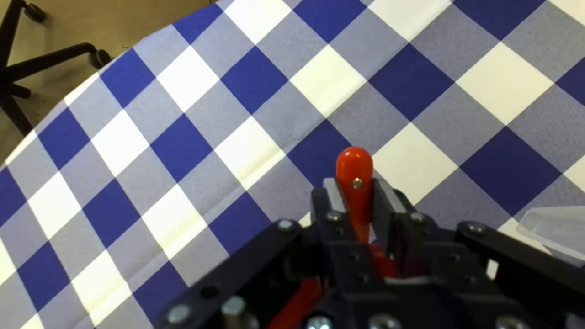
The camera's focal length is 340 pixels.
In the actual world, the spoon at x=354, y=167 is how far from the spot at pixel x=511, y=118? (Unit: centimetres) 13.7 centimetres
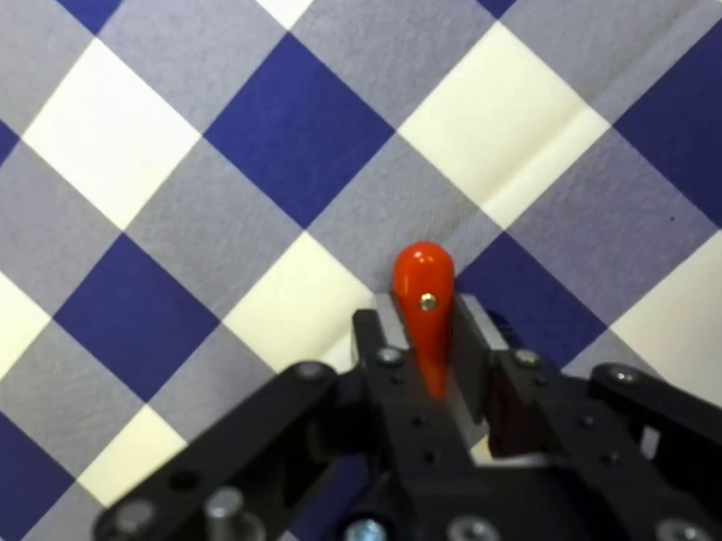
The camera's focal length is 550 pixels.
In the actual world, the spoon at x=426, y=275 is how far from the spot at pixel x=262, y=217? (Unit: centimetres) 5.2 centimetres
